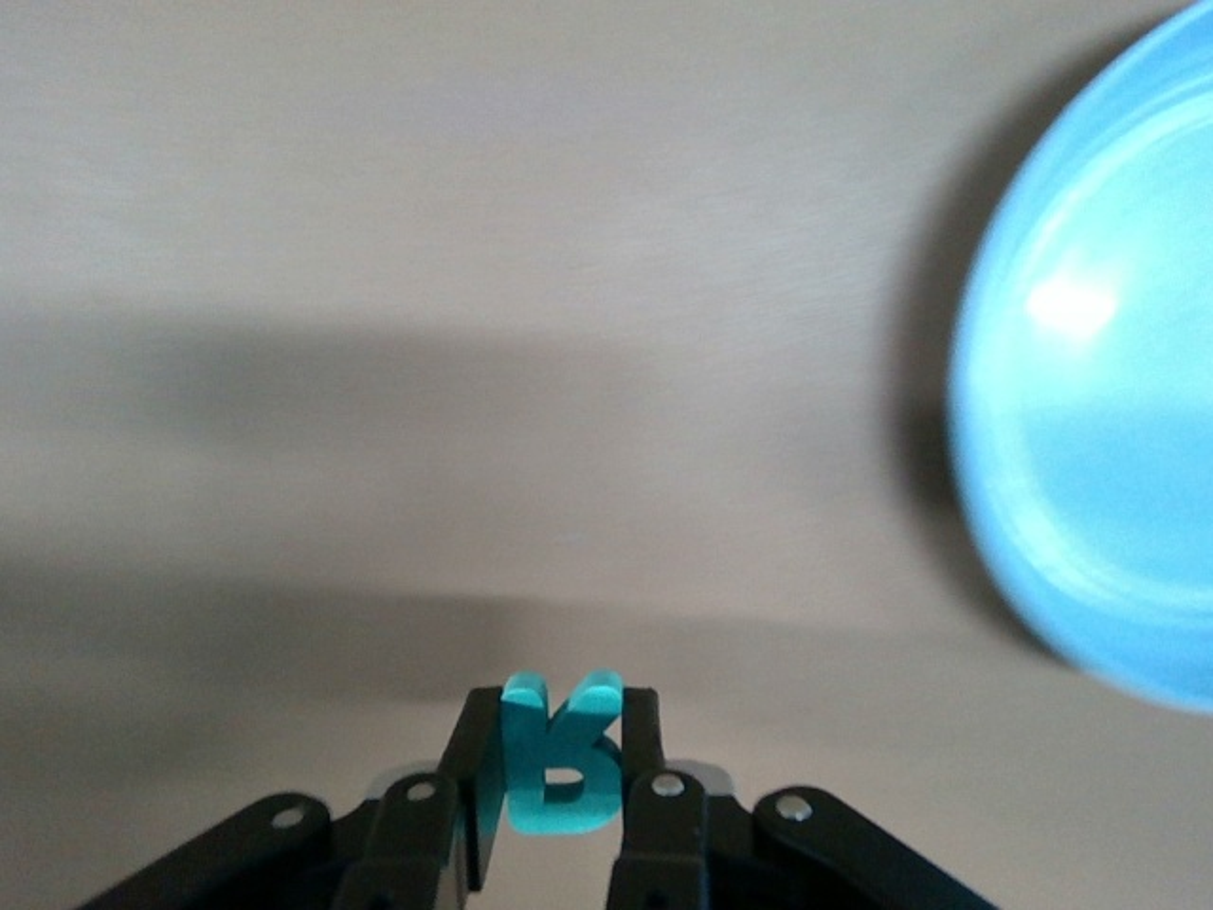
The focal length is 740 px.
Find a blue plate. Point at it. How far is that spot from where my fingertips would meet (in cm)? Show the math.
Where the fingertips would meet: pixel (562, 725), depth ≈ 16.4 cm
Blue plate: pixel (1081, 393), depth ≈ 20.9 cm
Ahead = object depth - fingertip depth = 20.9 - 16.4 = 4.5 cm
Right of the fingertips ≈ 14.6 cm
Down from the fingertips ≈ -7.8 cm
Total distance = √(ahead² + right² + down²) = √(4.5² + 14.6² + (-7.8)²) = 17.2 cm
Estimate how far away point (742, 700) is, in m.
0.226
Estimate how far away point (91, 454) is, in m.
0.200
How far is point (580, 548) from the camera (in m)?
0.214
